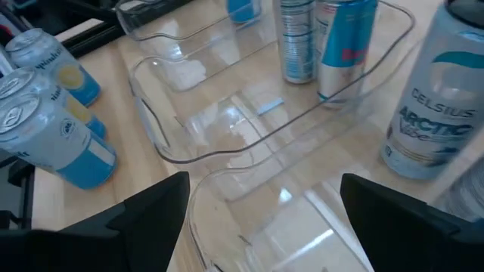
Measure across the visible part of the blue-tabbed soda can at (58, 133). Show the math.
Real span: about 6.4 cm
Edge pixels: (42, 167), (68, 113)
Span in the image = sqrt((68 - 42)^2 + (167 - 113)^2) = 60 px
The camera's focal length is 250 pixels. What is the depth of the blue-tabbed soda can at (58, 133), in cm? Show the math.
Depth = focal length * real span / span in the image = 250 * 6.4 / 60 = 26.7 cm
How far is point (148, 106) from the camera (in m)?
0.395
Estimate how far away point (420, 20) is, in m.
0.368
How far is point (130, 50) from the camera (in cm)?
52.0
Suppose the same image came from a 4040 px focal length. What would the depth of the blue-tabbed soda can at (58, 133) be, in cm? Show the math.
Depth = focal length * real span / span in the image = 4040 * 6.4 / 60 = 430.9 cm
